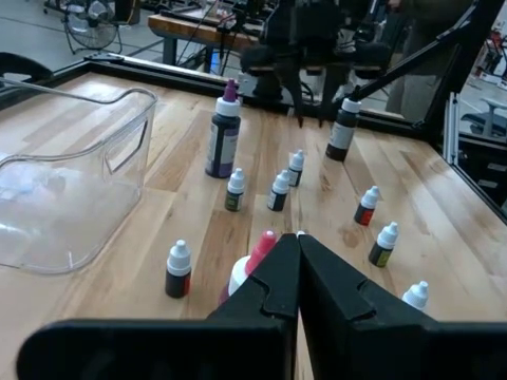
Sighting down the gripper, is the purple bottle at (224, 130) within 40 mm of that line? Return JSON. Answer: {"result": false}
Can you tell me the distance from the gripper's fingers to the small bottle at (381, 249), in millimeters? Return JSON. Answer: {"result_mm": 250}
Please say if the white cap at (417, 293) is on the left or right of the tool. Return JSON. Answer: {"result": "right"}
How far in front of the tool tip does the white cap at (417, 293) sit along the tool axis, ignoring sideways offset, in millimeters? Return JSON. Answer: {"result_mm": 124}
